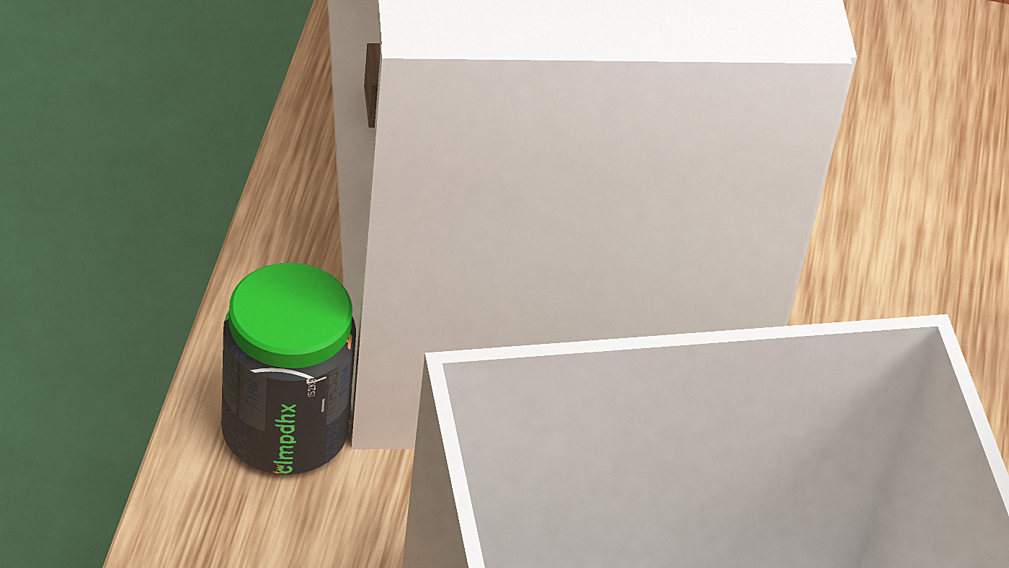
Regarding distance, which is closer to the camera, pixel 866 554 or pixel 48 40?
pixel 866 554

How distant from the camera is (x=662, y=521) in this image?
4.495 feet

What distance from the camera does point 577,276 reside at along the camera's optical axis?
1391 millimetres

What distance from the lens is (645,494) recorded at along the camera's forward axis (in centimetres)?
135.0

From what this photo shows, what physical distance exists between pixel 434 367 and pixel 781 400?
18.6cm

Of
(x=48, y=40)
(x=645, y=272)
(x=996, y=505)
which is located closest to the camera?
(x=996, y=505)

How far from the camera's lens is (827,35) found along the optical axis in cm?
130.4

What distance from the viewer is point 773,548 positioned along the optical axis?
1406mm

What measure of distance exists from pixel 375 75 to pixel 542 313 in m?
0.274

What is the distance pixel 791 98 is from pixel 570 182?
12.0cm

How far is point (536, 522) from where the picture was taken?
4.434 ft

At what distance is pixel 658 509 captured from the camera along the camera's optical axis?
1.362 m

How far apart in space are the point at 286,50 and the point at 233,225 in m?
1.092

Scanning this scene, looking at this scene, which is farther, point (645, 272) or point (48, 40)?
point (48, 40)

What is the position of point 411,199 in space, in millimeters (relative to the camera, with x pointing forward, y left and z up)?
(1337, 47, 43)

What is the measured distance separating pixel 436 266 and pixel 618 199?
0.338 feet

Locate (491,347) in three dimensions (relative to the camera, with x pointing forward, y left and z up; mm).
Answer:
(1427, 7, -34)

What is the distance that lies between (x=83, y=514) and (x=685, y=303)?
97.1 cm

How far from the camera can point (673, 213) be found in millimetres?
1360

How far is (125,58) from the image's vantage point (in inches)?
103.66

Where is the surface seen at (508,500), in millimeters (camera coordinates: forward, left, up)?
(1333, -2, -109)

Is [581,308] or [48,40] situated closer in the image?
[581,308]

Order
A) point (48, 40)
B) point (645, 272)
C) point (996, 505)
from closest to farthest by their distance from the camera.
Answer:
point (996, 505), point (645, 272), point (48, 40)
